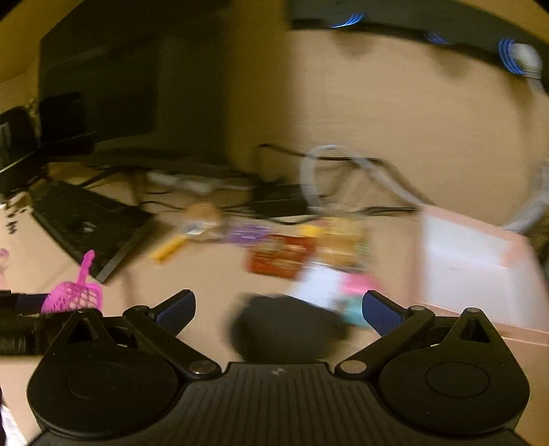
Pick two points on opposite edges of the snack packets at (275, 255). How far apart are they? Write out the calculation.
Real size ≈ 8.2 cm
Edges: (248, 253), (308, 259)
Apparent size = √((308 − 248)² + (259 − 253)²) = 60 px
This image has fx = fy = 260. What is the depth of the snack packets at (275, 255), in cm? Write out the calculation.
Distance from the camera = focal length × real size / apparent size = 260 × 8.2 / 60 = 35.5 cm
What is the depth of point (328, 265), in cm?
30.8
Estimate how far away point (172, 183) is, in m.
0.50
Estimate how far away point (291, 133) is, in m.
0.38
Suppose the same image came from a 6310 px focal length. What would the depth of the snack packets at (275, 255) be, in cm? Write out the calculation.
Distance from the camera = focal length × real size / apparent size = 6310 × 8.2 / 60 = 862.4 cm
